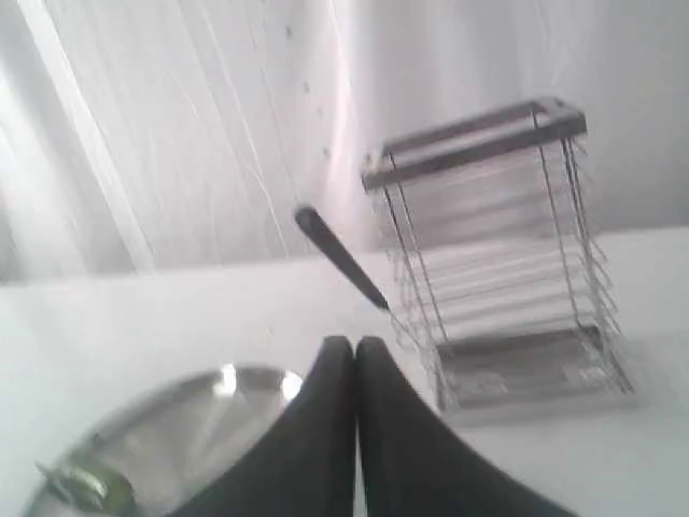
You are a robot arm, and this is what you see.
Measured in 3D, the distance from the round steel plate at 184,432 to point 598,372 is 37 centimetres.
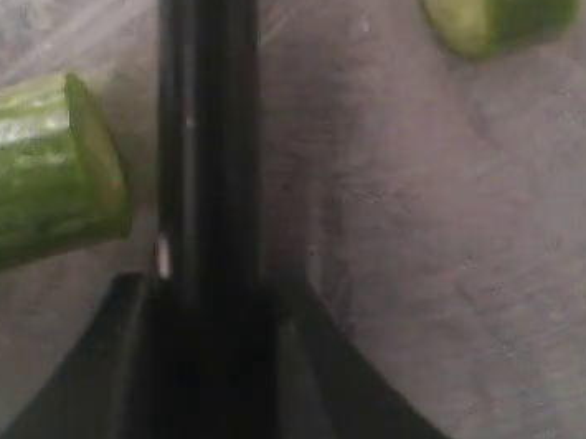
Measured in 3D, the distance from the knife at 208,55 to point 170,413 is 5 centimetres.
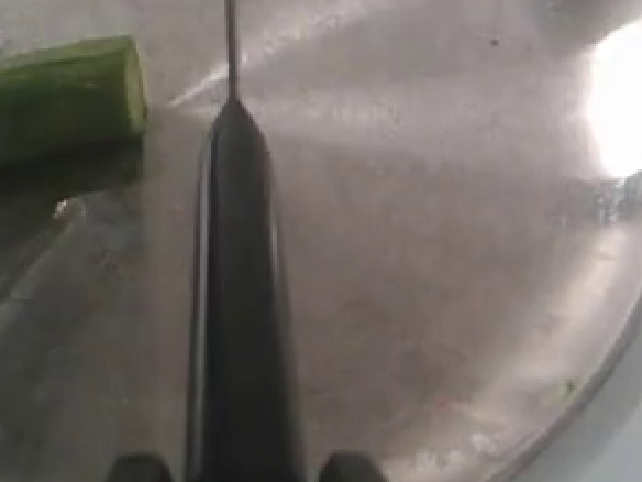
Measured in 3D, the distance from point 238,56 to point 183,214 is 5 centimetres.
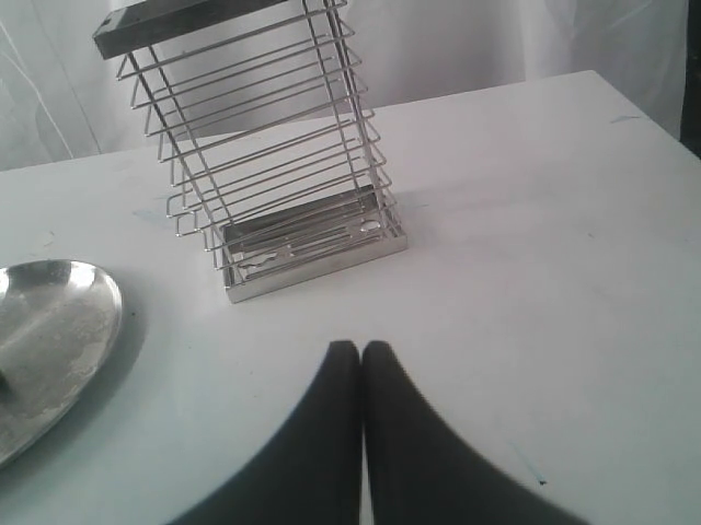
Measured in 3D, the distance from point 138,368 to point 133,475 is 9 centimetres.
